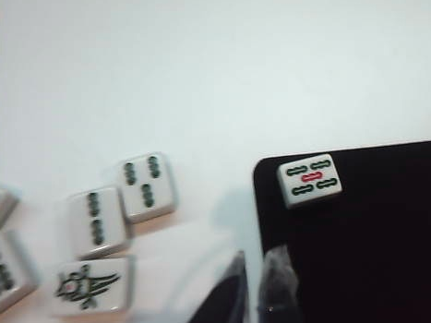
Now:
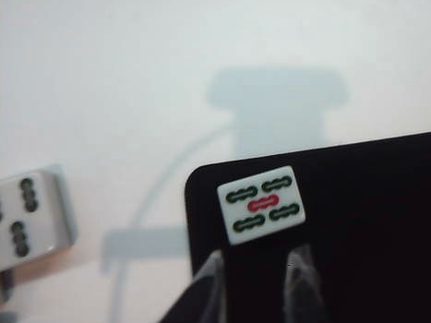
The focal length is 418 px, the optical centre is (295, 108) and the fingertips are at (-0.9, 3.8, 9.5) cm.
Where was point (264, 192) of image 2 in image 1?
[312, 170]
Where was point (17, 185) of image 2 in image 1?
[145, 160]
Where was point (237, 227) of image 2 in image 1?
[294, 192]
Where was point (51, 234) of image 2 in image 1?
[168, 194]
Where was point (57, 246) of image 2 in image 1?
[172, 202]
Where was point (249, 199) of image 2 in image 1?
[302, 174]
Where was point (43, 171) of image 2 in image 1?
[160, 154]
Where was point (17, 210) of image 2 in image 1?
[146, 176]
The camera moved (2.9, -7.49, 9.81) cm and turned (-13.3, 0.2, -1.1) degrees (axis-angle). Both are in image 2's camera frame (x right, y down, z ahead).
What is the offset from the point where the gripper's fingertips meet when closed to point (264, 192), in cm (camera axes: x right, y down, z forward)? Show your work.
Same point in image 1: (312, 170)
Lens distortion: small
Without the rotation = (312, 170) rotated by (13.3, -0.2, 1.1) degrees = (310, 73)
Disparity in y = 73 − 192 = -119 px
Pixels from centre = 73 − 108 = -35 px
Depth = (focal length × move down − pixels from centre × move ahead) ÷ disparity = (418 × (-7.49) − (-35) × 9.81) ÷ (-119) = (-3130.82 − (-343.35)) ÷ (-119) = -2787.47 ÷ (-119) = 23.4 cm
Right of the camera = (x − centre x) × depth ÷ focal length = (264 − 295) × 23.4 ÷ 418 = -1.7 cm
Down from the camera = (y − centre y) × depth ÷ focal length = (192 − 108) × 23.4 ÷ 418 = 4.7 cm
Offset = (right, down, depth) − fingertips = (-1.7, 4.7, 23.4) − (-0.9, 3.8, 9.5) = (-0.8, 0.9, 13.9) cm
Is that point where the fingertips would close? no
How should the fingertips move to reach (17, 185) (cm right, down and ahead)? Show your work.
Same point in image 1: (145, 160)
Lens distortion: small
Without the rotation = (145, 160) rotated by (13.3, -0.2, 1.1) degrees = (143, 60)
Disparity in x = 143 − 17 = 126 px
Pixels from centre = 143 − 295 = -152 px
Depth = (focal length × move right − pixels from centre × move ahead) ÷ disparity = (418 × 2.9 − (-152) × 9.81) ÷ 126 = (1212.2 − (-1491.12)) ÷ 126 = 2703.32 ÷ 126 = 21.5 cm
Right of the camera = (x − centre x) × depth ÷ focal length = (17 − 295) × 21.5 ÷ 418 = -14.3 cm
Down from the camera = (y − centre y) × depth ÷ focal length = (185 − 108) × 21.5 ÷ 418 = 4.0 cm
Offset = (right, down, depth) − fingertips = (-14.3, 4.0, 21.5) − (-0.9, 3.8, 9.5) = (-13.4, 0.2, 12.0) cm
Is that point where the fingertips would close? no
